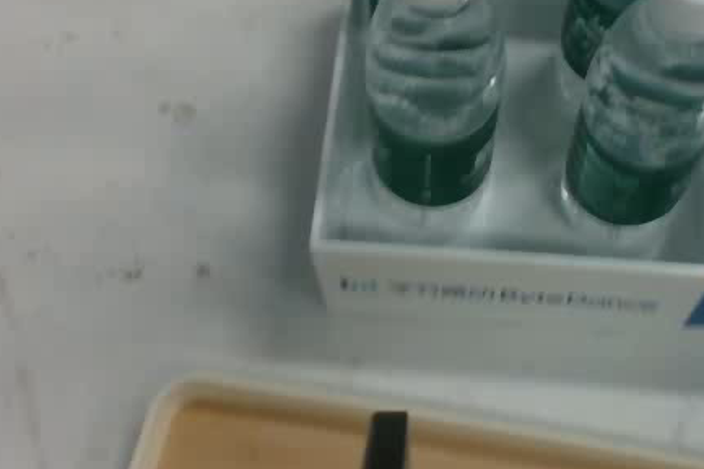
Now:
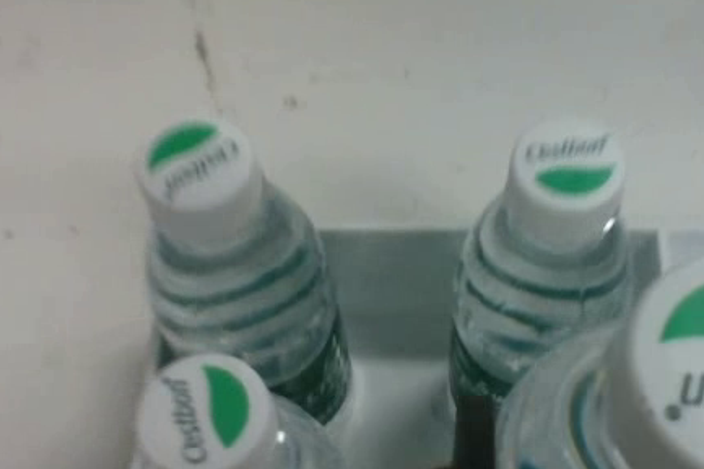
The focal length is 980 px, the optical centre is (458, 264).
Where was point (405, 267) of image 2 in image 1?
out of view
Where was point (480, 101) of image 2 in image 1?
out of view
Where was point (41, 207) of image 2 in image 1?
out of view
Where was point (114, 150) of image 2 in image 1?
out of view
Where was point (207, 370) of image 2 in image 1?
out of view
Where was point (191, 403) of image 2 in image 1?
out of view
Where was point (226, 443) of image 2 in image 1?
out of view
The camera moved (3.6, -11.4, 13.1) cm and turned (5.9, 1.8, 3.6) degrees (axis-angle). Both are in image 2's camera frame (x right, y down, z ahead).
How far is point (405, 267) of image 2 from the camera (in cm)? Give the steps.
Same point in image 1: out of view, so can't triangulate
Estimated depth ≈ 40.4 cm
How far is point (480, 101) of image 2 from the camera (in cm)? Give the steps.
Same point in image 1: out of view, so can't triangulate
Estimated depth ≈ 51.2 cm
